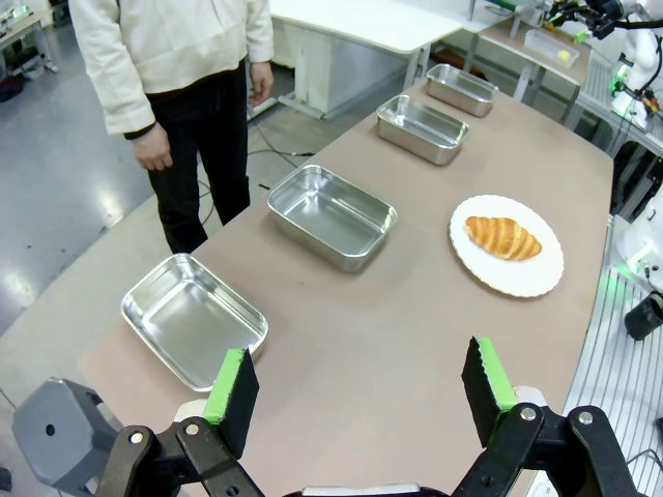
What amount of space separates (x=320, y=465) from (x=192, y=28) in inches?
31.91

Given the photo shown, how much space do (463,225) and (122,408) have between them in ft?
1.97

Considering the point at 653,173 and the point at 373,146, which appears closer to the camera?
the point at 373,146

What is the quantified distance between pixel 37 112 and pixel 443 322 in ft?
11.60

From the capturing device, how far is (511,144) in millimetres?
819

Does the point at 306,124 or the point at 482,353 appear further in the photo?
the point at 306,124

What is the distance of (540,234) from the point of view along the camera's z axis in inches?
24.97

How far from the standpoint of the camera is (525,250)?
1.904 feet

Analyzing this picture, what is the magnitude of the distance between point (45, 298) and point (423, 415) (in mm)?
1794

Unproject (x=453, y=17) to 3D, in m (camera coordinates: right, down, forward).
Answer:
(0.570, -1.108, 1.451)

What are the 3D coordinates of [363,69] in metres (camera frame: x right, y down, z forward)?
(0.206, -1.197, 2.242)

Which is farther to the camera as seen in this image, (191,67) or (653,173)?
(653,173)

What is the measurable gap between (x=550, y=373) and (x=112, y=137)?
8.638 ft

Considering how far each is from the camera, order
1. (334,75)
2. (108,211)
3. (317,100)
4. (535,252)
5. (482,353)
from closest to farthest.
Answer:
(482,353), (535,252), (108,211), (334,75), (317,100)

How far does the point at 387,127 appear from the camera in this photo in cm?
74.5

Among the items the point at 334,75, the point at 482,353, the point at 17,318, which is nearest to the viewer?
the point at 482,353

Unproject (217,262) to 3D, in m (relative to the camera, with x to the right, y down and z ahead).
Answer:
(-0.175, 0.013, 0.558)

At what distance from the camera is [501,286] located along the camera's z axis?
55.5 centimetres

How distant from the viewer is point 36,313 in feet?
4.55

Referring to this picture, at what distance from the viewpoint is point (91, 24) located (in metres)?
0.49

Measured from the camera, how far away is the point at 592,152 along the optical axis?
2.824 feet

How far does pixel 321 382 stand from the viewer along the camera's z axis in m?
0.46

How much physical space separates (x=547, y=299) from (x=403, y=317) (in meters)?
0.26
